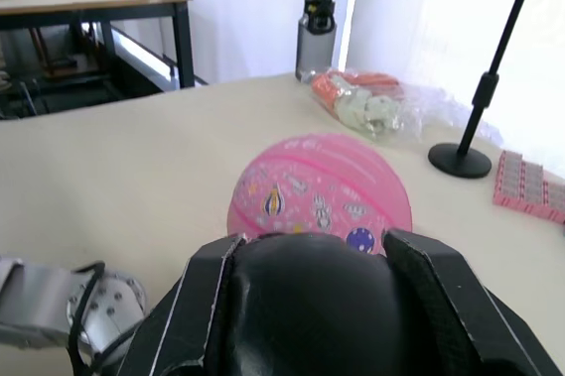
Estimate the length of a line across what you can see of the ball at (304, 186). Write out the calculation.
Actual size ~ 14.8 cm
Endpoints: (239, 178), (408, 200)
Size in the image = sqrt((408 - 239)**2 + (200 - 178)**2) = 170 px
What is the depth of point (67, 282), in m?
0.291
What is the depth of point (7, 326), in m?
0.261
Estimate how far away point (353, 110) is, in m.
0.691
